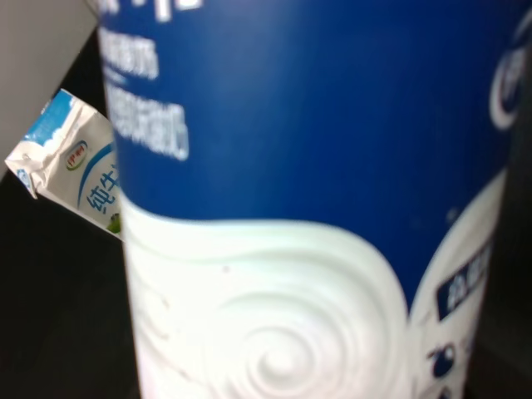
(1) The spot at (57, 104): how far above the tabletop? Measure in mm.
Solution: It's 115 mm up.
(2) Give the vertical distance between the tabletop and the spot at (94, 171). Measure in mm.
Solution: It's 71 mm up.
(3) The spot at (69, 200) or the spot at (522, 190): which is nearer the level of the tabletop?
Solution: It's the spot at (522, 190).
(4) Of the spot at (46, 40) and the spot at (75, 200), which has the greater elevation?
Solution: It's the spot at (75, 200).
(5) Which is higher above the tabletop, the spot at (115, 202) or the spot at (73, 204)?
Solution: The spot at (73, 204) is higher.
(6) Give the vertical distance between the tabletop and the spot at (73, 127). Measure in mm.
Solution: It's 111 mm up.
